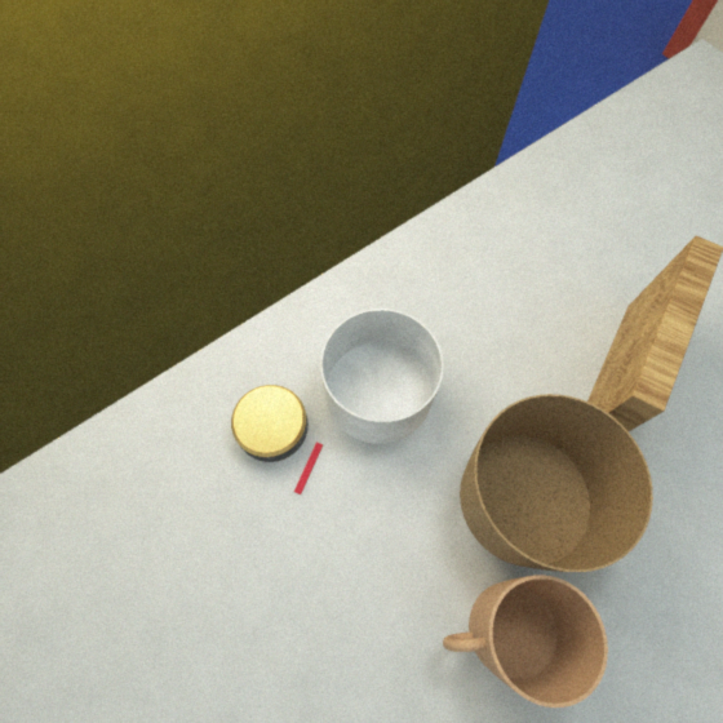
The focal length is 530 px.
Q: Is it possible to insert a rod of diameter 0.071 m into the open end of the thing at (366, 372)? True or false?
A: True.
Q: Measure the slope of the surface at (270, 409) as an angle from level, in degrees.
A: 0°.
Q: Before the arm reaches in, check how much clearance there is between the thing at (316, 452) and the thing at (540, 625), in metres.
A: 0.206 m.
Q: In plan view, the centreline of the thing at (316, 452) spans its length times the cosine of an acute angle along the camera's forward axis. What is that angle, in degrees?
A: 21°.
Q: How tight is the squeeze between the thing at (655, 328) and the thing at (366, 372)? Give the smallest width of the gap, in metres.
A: 0.168 m.
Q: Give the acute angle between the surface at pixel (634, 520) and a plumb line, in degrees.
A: 3°.
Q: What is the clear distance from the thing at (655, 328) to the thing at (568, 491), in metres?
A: 0.014 m.
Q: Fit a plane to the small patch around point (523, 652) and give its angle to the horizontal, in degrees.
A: 0°.
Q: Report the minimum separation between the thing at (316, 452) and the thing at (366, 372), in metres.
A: 0.029 m.
